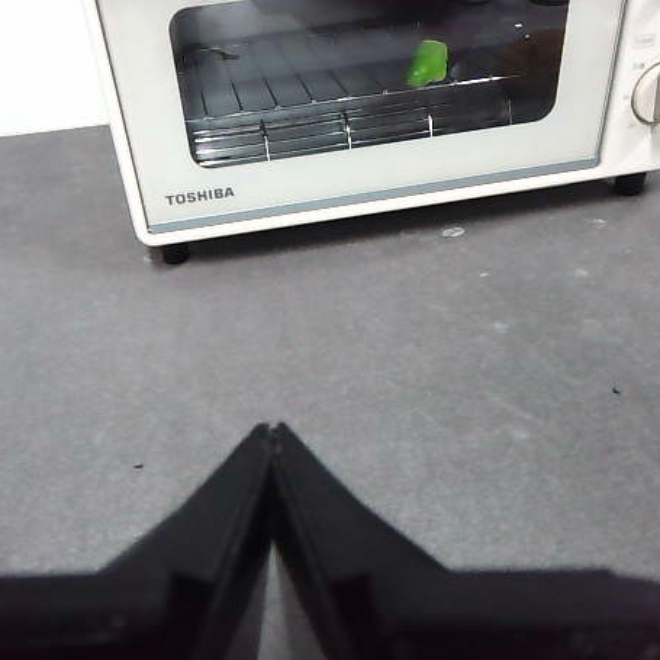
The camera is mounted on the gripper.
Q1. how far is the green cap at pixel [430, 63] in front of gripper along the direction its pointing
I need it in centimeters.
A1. 30.3 centimeters

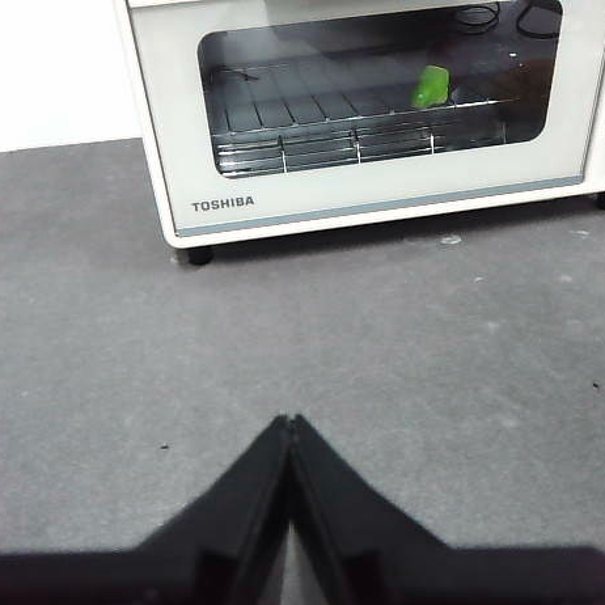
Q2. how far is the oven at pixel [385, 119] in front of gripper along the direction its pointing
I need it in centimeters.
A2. 30.2 centimeters

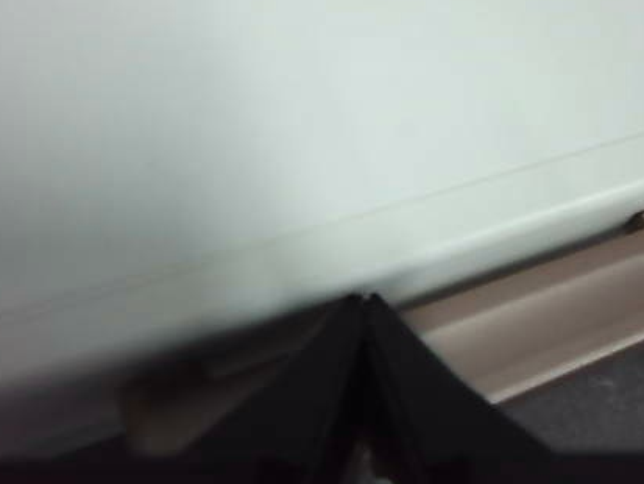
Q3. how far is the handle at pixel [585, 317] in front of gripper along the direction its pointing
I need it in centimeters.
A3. 2.4 centimeters

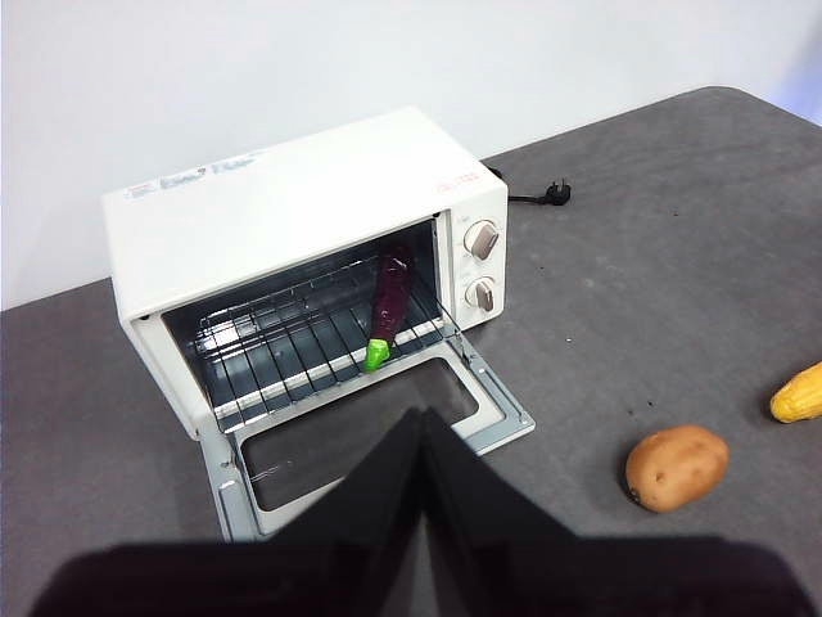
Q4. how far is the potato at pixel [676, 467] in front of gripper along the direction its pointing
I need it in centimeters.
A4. 31.1 centimeters

